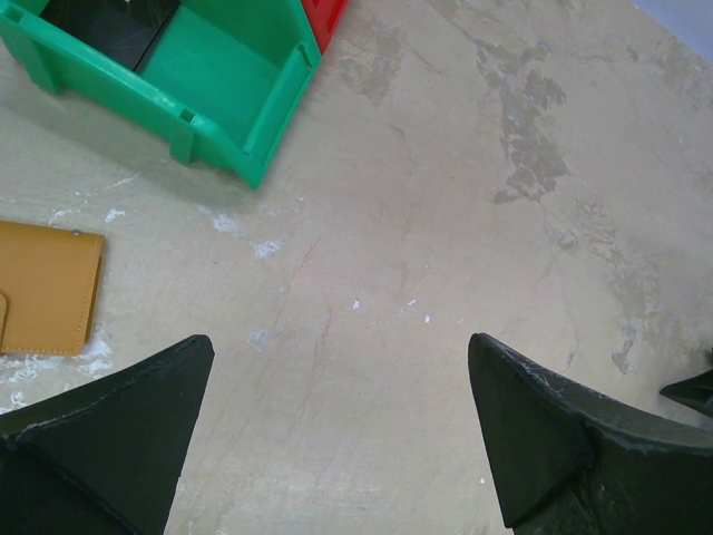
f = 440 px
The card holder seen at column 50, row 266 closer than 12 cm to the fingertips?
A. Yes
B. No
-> B
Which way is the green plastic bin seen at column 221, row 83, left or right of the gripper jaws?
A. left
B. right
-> A
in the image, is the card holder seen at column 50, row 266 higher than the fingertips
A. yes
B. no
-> A
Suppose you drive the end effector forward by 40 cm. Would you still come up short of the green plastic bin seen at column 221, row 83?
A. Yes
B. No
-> B
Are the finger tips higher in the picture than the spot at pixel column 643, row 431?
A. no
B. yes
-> B
